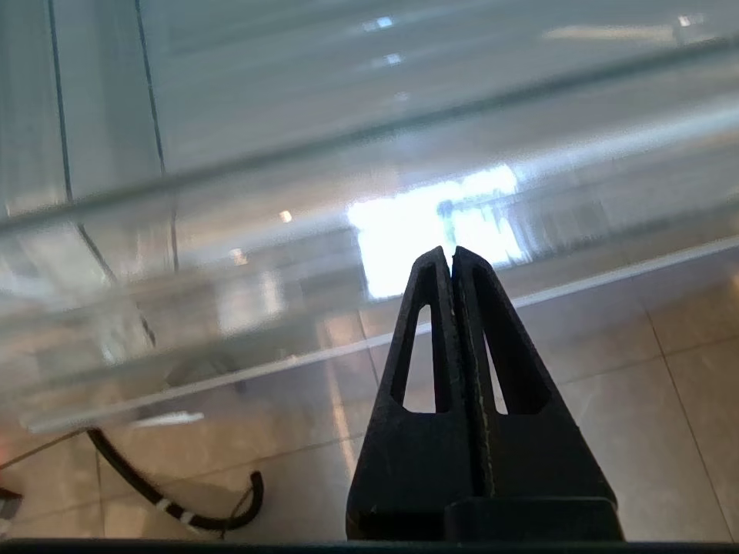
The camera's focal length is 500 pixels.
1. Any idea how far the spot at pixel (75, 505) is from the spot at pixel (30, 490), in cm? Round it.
Estimated: 11cm.
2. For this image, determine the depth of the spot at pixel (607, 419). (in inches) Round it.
40in from the camera.
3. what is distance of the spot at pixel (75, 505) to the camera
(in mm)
The camera is 1083mm from the spot at pixel (75, 505).
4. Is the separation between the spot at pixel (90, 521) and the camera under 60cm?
No.
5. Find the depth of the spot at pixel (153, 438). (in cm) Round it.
Roughly 110cm from the viewpoint.
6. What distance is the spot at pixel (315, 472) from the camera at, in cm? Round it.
About 104cm from the camera.
